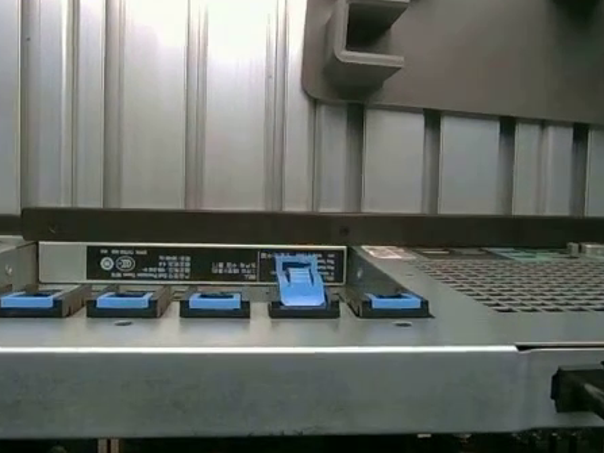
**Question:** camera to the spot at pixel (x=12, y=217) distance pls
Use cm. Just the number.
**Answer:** 25.0

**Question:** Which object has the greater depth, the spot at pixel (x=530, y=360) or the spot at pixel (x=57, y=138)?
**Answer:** spot at pixel (x=57, y=138)

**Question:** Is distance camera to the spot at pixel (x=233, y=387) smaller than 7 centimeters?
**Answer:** No.

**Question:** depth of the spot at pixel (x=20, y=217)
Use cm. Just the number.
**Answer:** 25.0

